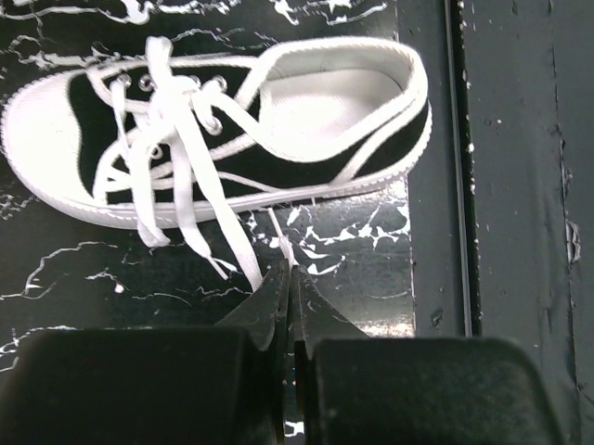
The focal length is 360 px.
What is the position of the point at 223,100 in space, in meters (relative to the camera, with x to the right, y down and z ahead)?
(-0.034, -0.058, 0.166)

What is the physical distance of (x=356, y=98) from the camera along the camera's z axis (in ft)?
0.690

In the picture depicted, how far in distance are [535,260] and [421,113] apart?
0.139 m

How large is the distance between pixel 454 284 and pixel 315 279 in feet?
0.315

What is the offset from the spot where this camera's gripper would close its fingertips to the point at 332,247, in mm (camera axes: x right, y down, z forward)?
(25, -4, 93)

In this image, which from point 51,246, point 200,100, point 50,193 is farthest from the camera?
point 51,246

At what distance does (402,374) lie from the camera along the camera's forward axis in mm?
33

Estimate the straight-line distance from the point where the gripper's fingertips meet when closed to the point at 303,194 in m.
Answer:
0.071

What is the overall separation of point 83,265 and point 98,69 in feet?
0.410

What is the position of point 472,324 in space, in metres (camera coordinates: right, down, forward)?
(0.119, 0.067, 0.244)

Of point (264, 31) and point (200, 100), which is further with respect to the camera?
point (264, 31)

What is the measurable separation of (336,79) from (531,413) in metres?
0.201

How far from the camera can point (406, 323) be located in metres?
0.241

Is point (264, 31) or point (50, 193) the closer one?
point (50, 193)

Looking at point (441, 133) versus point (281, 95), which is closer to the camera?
point (281, 95)

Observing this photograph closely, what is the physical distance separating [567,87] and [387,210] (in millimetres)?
150

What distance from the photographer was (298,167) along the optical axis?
177mm

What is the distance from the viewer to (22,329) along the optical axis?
0.238m

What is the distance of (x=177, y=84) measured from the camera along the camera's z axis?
0.165m

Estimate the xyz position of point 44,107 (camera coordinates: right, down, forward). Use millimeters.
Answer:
(-142, -66, 200)

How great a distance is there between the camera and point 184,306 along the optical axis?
0.786ft

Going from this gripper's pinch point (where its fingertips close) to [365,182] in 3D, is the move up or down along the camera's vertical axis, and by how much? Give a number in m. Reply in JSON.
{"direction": "up", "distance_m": 0.044}

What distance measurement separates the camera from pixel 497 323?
0.787 feet

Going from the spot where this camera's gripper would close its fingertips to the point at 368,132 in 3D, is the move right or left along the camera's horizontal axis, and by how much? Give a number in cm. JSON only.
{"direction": "right", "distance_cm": 3.4}

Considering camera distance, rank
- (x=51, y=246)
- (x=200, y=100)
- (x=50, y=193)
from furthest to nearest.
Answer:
(x=51, y=246) > (x=50, y=193) > (x=200, y=100)

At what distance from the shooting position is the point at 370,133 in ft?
0.553
